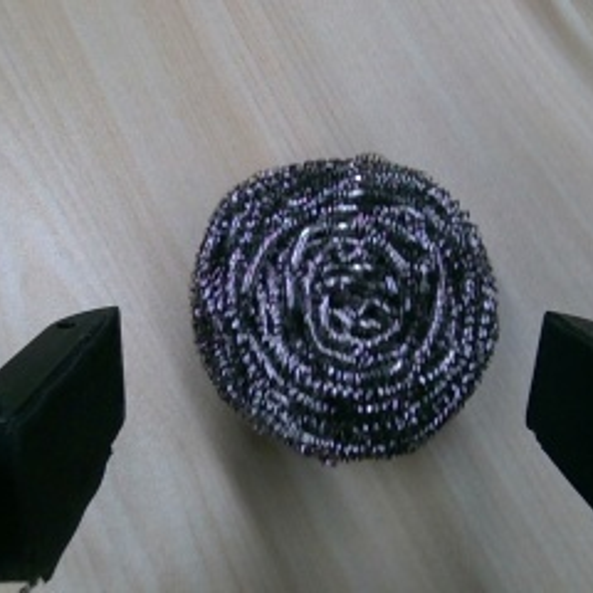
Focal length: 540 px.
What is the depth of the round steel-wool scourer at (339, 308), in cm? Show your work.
Actual size ≈ 5.7 cm
Edges: (193, 323), (496, 294)
Size in the image = √((496 - 193)² + (323 - 294)²) = 304 px
Depth = focal length × actual size / size in the image = 540 × 5.7 / 304 = 10.1 cm
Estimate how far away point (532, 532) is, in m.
0.125
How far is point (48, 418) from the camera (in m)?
0.068
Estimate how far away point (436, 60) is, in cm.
14.2
